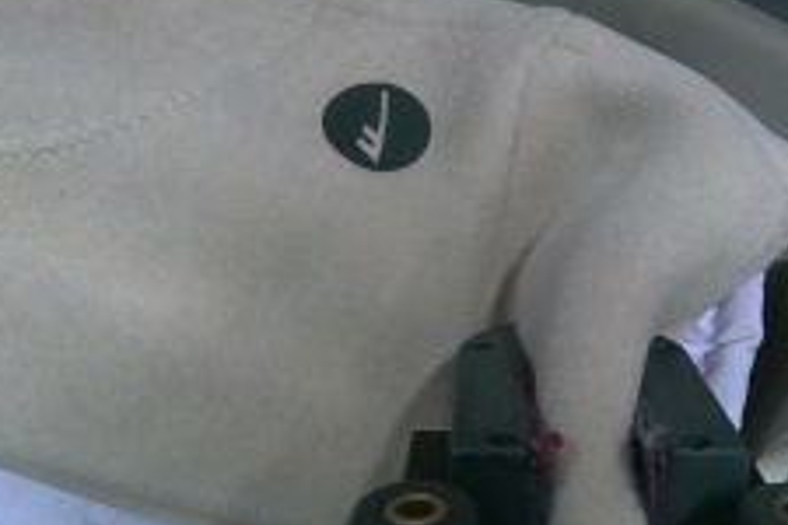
Prompt: In the real world, how wide is the dark round logo at pixel (376,124)?
Response: 1.9 centimetres.

Prompt: If I'm looking through this camera, how far away is the dark round logo at pixel (376,124)?
Response: 13.2 centimetres.

